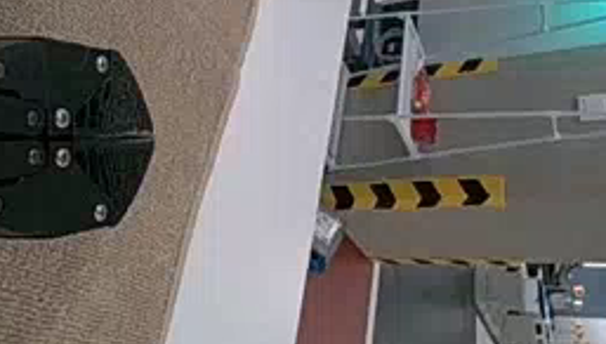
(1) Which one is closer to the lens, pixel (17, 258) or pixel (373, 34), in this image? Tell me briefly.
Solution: Pixel (17, 258).
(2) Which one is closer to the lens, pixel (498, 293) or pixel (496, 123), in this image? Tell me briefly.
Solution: Pixel (496, 123).
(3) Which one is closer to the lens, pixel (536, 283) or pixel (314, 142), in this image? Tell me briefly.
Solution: Pixel (314, 142).
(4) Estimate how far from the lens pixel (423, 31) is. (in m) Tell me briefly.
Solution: It's 2.51 m away.
